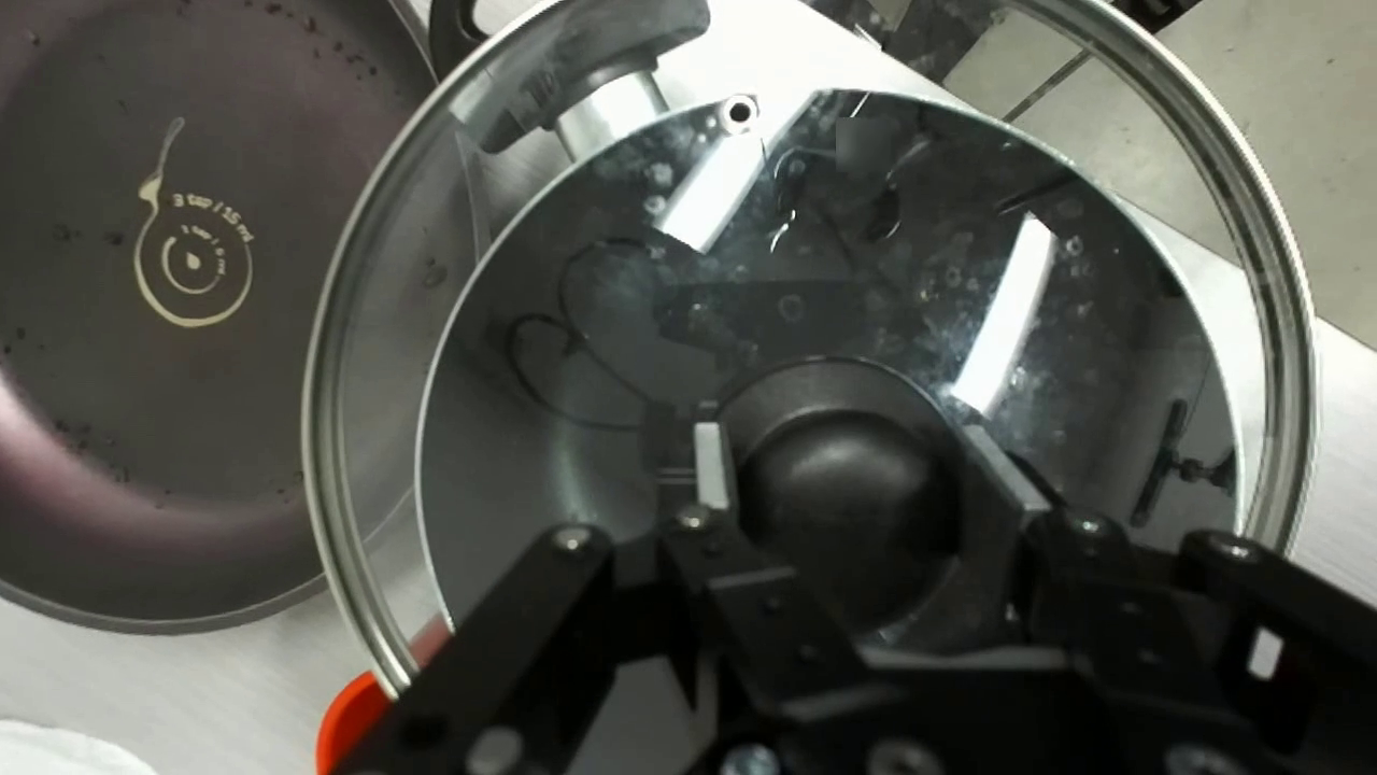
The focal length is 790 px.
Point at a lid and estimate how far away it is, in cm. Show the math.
Location: (791, 233)
Endpoints: (308, 374), (1281, 213)
Size in pixels = √((1281 − 308)² + (374 − 213)²) = 986 px
True size ≈ 24.8 cm
Depth = focal length × true size ÷ size in pixels = 790 × 24.8 ÷ 986 = 19.9 cm
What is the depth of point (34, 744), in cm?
40.7
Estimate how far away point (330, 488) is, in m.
0.21
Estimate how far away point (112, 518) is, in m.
0.37
